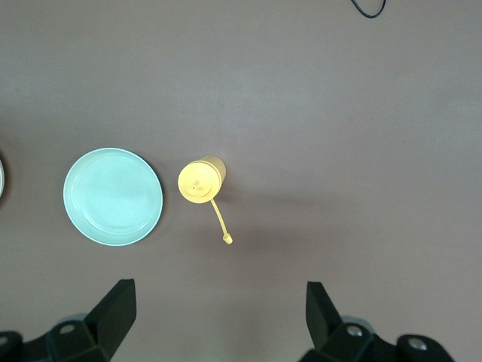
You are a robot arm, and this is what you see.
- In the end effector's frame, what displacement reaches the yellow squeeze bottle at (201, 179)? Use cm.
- 5 cm left, 3 cm up and 26 cm forward
